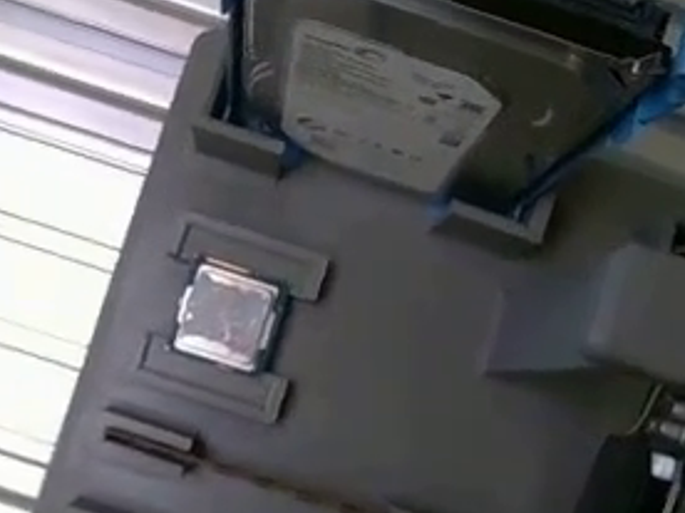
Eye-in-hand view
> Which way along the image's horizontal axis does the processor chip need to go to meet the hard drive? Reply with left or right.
Right
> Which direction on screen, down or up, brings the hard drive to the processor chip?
Down
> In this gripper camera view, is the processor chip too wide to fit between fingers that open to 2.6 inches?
No
